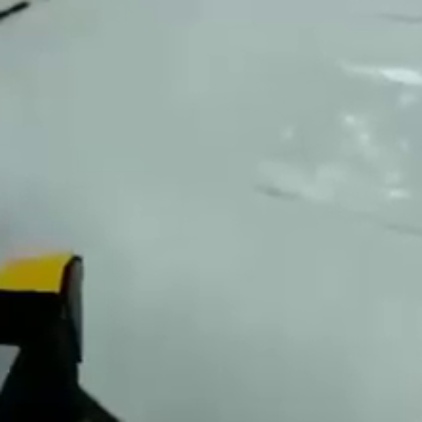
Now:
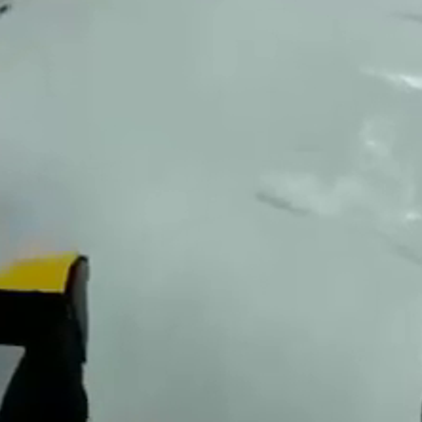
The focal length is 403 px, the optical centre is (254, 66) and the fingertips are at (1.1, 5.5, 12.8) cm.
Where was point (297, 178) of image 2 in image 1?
[286, 170]
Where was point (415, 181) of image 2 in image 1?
[399, 166]
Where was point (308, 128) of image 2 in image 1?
[293, 124]
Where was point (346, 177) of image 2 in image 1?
[333, 166]
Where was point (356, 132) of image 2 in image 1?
[338, 125]
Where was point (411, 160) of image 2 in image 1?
[394, 147]
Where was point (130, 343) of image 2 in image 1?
[129, 337]
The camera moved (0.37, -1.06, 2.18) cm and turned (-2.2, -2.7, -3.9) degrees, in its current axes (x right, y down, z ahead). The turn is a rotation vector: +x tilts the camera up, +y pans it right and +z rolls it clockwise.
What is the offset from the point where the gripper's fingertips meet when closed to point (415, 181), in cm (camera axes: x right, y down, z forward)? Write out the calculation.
In image 1: (399, 166)
Lens distortion: too large to triangulate
Depth by eye ≈ 28.5 cm
Right of the camera ≈ 12.4 cm
Down from the camera ≈ 8.9 cm
From the fingertips = (right, down, depth) - fingertips = (12.4, 8.9, 28.5) - (1.1, 5.5, 12.8) = (11.3, 3.4, 15.7) cm
Between the fingers? no
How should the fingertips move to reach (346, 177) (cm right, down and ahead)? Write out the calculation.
In image 1: (333, 166)
Lens distortion: small
With the camera's turn undone = (333, 166) rotated by (2.2, 2.7, 3.9) degrees = (346, 156)
Disparity in y = 156 - 177 = -21 px
Pixels from centre = 156 - 66 = 90 px
Depth = (focal length * move down - pixels from centre * move ahead) / disparity = (403 * (-1.06) - 90 * 2.18) / (-21) = (-427.18 - 196.2) / (-21) = -623.38 / (-21) = 29.7 cm
Right of the camera ≈ 7.1 cm
Down from the camera ≈ 8.6 cm
From the fingertips = (right, down, depth) - fingertips = (7.1, 8.6, 29.7) - (1.1, 5.5, 12.8) = (6.0, 3.1, 16.9) cm
Between the fingers? no
